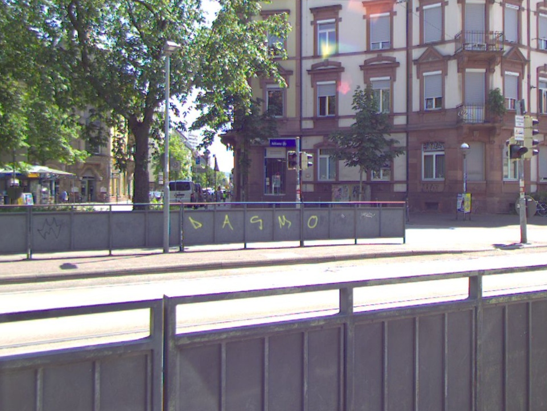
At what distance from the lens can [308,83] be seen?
33833mm

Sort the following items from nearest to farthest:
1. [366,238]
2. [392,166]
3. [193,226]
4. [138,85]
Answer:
[193,226] < [366,238] < [138,85] < [392,166]

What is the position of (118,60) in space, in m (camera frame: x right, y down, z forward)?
(-5.31, -4.83, 19.60)

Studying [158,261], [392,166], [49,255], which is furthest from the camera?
[392,166]

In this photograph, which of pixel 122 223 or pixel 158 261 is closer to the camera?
pixel 158 261

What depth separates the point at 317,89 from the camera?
33636 millimetres

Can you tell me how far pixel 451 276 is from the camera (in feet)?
29.4

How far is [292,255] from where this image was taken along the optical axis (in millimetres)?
10919

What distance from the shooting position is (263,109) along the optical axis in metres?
30.6

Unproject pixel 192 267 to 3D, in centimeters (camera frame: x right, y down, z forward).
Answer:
(-141, 103, 997)

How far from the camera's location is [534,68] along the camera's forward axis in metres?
30.9

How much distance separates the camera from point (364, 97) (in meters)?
27.8

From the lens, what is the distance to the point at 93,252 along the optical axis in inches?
440

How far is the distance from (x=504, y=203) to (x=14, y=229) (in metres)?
25.6

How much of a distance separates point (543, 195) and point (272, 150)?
622 inches

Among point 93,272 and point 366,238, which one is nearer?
point 93,272

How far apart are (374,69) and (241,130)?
8.45 meters

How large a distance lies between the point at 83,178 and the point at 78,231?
58126 millimetres

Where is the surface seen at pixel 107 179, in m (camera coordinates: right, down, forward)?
(-19.60, -3.07, 68.23)

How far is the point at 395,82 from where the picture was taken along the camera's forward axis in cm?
3144

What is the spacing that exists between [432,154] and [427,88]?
359 centimetres

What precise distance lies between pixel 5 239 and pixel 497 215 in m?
22.0

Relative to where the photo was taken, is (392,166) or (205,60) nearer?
(205,60)
